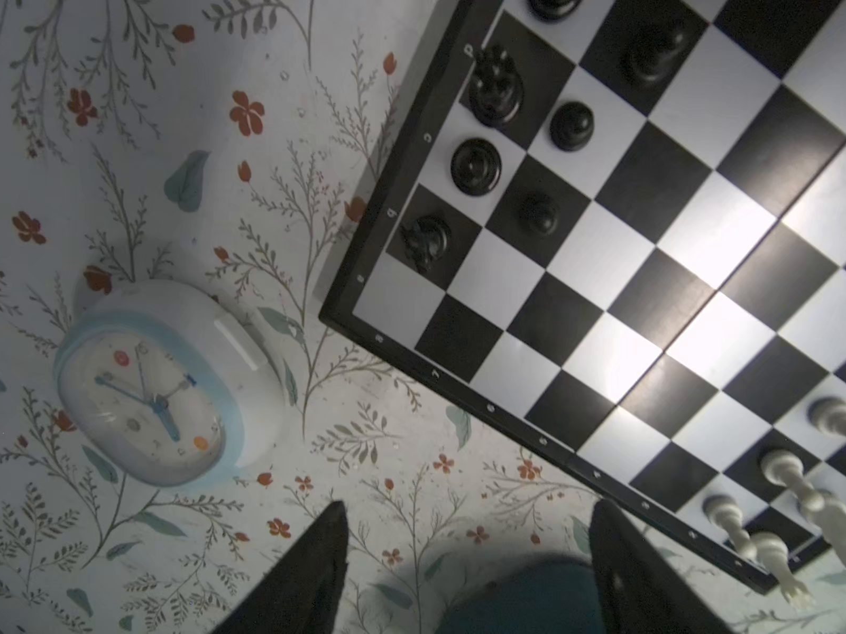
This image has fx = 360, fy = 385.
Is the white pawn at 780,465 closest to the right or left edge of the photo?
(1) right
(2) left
1
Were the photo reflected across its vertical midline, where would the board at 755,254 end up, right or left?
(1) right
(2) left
2
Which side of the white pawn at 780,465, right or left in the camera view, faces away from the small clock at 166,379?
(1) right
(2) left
1
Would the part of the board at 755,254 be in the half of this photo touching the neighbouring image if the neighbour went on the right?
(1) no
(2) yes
2
